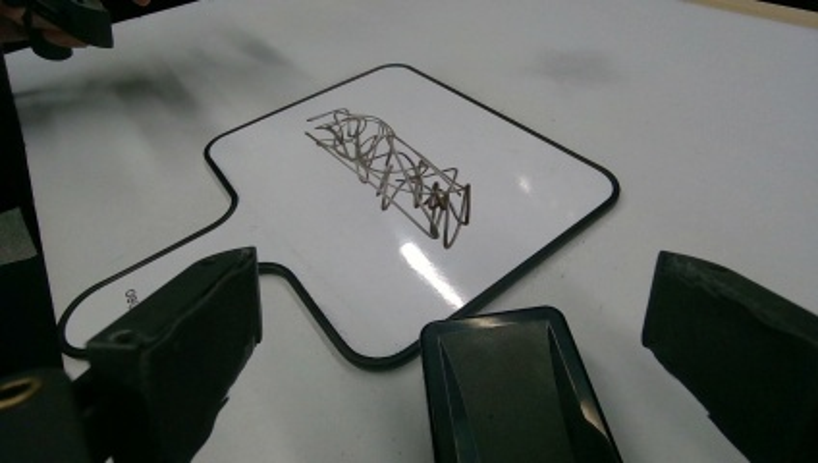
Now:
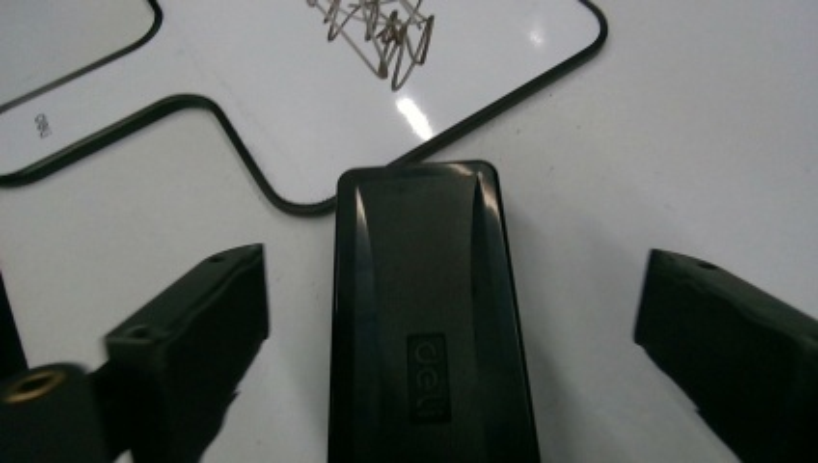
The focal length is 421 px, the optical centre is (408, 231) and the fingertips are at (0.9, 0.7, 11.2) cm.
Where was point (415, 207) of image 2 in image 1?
[496, 353]
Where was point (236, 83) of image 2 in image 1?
[305, 251]
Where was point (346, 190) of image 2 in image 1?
[428, 341]
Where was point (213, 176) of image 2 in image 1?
[287, 336]
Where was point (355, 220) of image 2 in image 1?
[441, 368]
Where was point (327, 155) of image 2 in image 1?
[394, 310]
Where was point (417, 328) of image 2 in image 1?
out of view
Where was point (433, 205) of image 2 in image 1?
[512, 350]
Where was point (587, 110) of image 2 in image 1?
[620, 253]
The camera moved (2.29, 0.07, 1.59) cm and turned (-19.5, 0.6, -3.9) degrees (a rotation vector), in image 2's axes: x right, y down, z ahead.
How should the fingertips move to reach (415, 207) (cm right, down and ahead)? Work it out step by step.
Same point in image 1: (496, 353)
Lens distortion: small
With the camera's turn undone = (496, 353) rotated by (19.5, -0.6, 3.9) degrees = (485, 212)
Shift in x = 485 - 415 = 70 px
Pixels from centre = 485 - 408 = 77 px
Depth = (focal length × move right - pixels from centre × move ahead) / shift = (421 × 2.29 - 77 × 1.59) / 70 = (964.09 - 122.43) / 70 = 841.66 / 70 = 12.0 cm
Right of the camera = (x - centre x) × depth / focal length = (415 - 408) × 12.0 / 421 = 0.2 cm
Down from the camera = (y - centre y) × depth / focal length = (207 - 231) × 12.0 / 421 = -0.7 cm
Offset = (right, down, depth) - fingertips = (0.2, -0.7, 12.0) - (0.9, 0.7, 11.2) = (-0.7, -1.4, 0.8) cm
Would closing now pinch that exact spot? maybe
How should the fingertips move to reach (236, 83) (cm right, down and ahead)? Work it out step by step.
Same point in image 1: (305, 251)
Lens distortion: small
With the camera's turn undone = (305, 251) rotated by (19.5, -0.6, 3.9) degrees = (299, 96)
Shift in x = 299 - 236 = 63 px
Pixels from centre = 299 - 408 = -109 px
Depth = (focal length × move right - pixels from centre × move ahead) / shift = (421 × 2.29 - (-109) × 1.59) / 63 = (964.09 - (-173.31)) / 63 = 1137.4 / 63 = 18.1 cm
Right of the camera = (x - centre x) × depth / focal length = (236 - 408) × 18.1 / 421 = -7.4 cm
Down from the camera = (y - centre y) × depth / focal length = (83 - 231) × 18.1 / 421 = -6.4 cm
Offset = (right, down, depth) - fingertips = (-7.4, -6.4, 18.1) - (0.9, 0.7, 11.2) = (-8.3, -7.1, 6.9) cm
Would closing now pinch that exact spot? no
